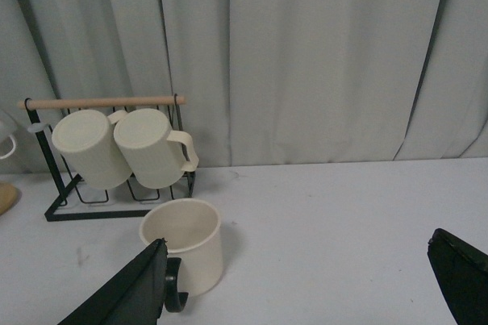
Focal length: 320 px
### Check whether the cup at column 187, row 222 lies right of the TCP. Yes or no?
no

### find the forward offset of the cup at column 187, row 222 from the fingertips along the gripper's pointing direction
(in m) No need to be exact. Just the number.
0.26

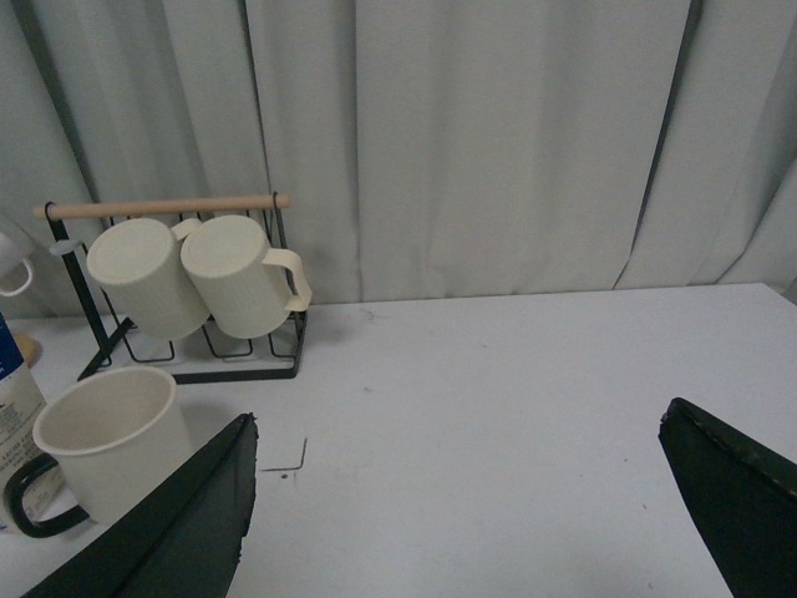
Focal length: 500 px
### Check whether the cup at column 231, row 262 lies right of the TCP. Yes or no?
no

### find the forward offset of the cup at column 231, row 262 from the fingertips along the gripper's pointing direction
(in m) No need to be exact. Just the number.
0.31

